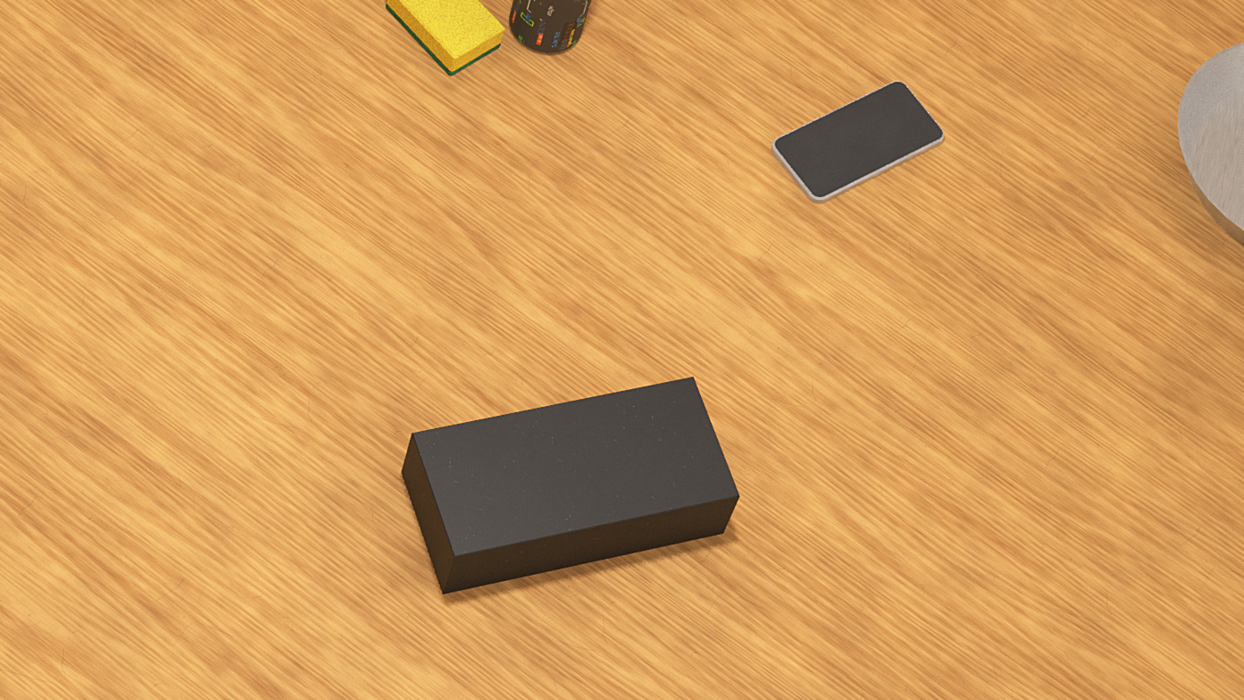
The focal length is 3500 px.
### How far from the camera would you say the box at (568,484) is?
9.2 ft

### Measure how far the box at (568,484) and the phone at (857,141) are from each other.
1.6 ft

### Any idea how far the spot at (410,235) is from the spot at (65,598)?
1.5 ft

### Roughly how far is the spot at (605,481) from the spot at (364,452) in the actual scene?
0.7 ft

